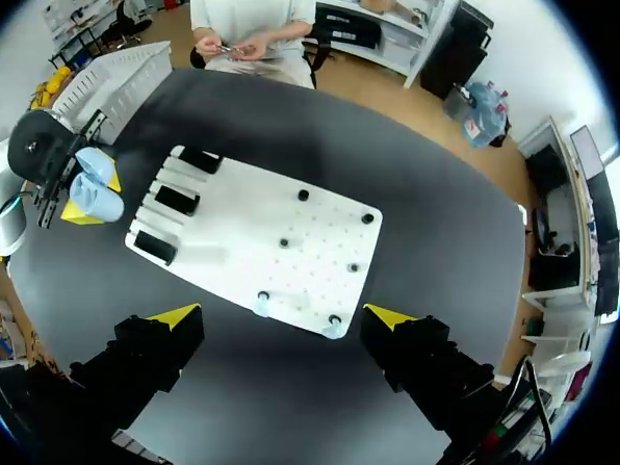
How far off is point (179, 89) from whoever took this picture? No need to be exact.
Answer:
roughly 29cm
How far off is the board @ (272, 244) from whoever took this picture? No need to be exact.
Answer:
roughly 24cm
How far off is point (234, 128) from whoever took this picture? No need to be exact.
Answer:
roughly 28cm
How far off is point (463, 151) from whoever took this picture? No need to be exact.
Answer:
roughly 131cm
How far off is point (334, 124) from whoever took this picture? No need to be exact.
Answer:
roughly 30cm
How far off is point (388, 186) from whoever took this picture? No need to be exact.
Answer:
roughly 28cm
